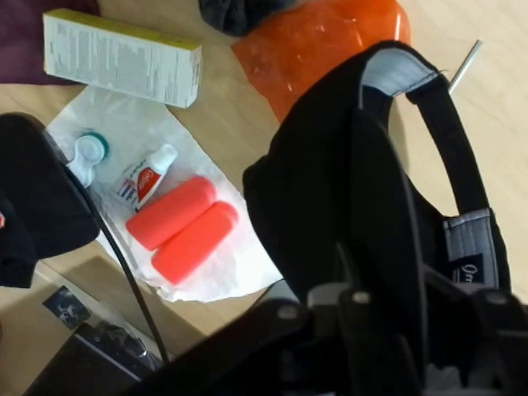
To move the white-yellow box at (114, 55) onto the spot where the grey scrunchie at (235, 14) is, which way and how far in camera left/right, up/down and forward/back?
Right 10.6 centimetres, up 2.6 centimetres, back 2.2 centimetres

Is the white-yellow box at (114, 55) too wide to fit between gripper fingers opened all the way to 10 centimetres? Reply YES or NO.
NO

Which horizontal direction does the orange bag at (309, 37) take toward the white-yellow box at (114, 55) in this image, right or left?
Left

